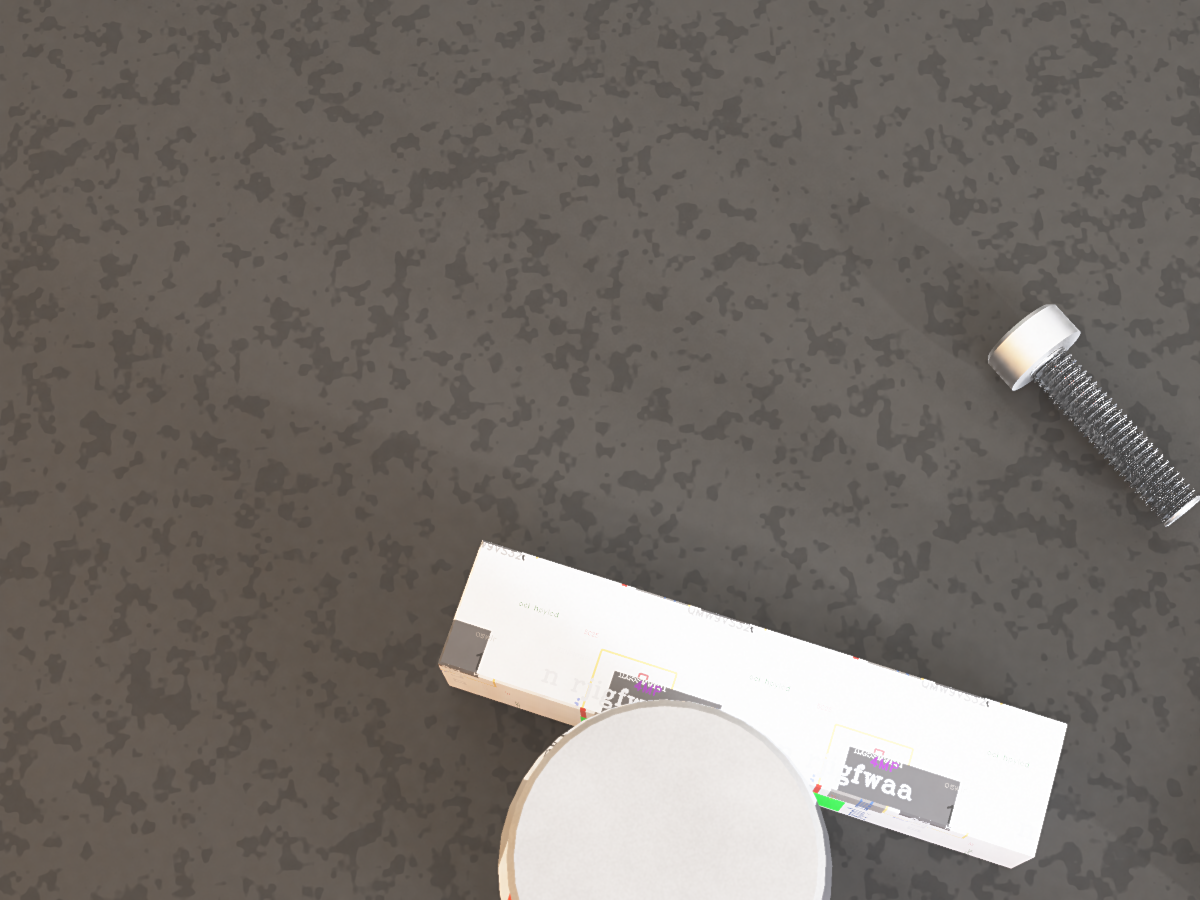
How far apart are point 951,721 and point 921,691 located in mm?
13

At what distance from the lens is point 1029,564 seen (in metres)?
0.613

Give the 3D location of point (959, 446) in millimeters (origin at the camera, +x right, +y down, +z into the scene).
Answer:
(126, -1, 627)

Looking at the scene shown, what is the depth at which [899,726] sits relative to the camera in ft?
1.834

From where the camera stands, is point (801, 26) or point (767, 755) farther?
point (801, 26)

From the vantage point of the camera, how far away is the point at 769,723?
56.0 centimetres

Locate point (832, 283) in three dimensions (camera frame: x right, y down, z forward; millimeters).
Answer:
(84, -60, 648)

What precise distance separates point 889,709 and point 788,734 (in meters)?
0.033

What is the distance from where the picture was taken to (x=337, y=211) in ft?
2.171

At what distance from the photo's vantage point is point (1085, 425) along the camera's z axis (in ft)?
2.009

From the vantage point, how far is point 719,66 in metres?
0.677

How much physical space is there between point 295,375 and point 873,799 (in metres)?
0.252

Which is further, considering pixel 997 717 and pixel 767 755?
pixel 997 717

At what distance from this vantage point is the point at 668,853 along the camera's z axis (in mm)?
440

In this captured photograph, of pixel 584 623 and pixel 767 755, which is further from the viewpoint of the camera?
pixel 584 623

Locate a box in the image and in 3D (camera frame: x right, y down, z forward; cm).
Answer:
(771, 682), at (5.4, 7.3, 56.4)

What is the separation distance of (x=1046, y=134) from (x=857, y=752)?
252 mm

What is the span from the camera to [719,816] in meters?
0.443
